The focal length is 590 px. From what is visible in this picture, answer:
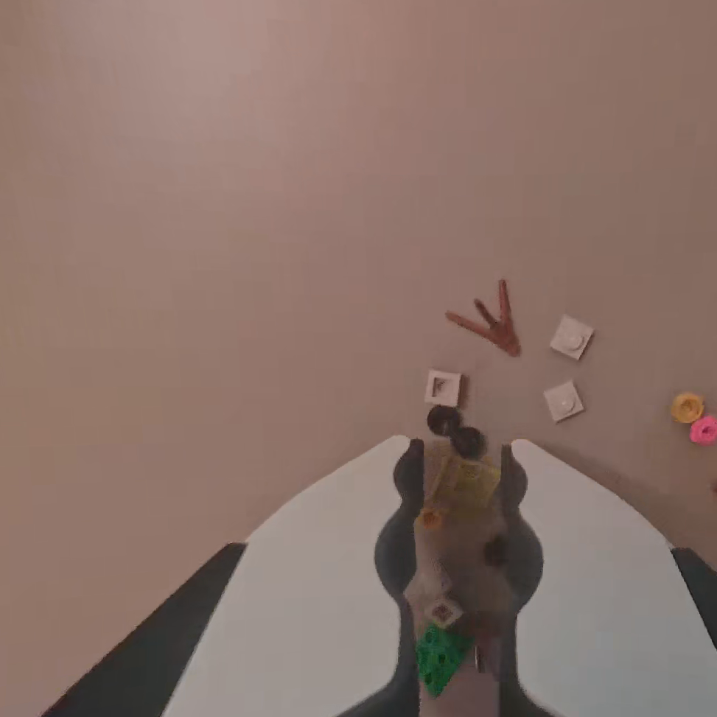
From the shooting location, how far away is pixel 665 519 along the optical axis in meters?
0.14

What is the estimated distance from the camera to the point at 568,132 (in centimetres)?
13.7

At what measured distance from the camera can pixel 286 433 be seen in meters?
0.16

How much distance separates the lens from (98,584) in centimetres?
17.9

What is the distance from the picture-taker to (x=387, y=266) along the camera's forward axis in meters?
0.15

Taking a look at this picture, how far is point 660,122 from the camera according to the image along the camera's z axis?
0.13m

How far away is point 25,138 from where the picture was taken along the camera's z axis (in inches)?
6.41

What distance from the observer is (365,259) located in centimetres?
15.1

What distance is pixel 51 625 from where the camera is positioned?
0.605ft
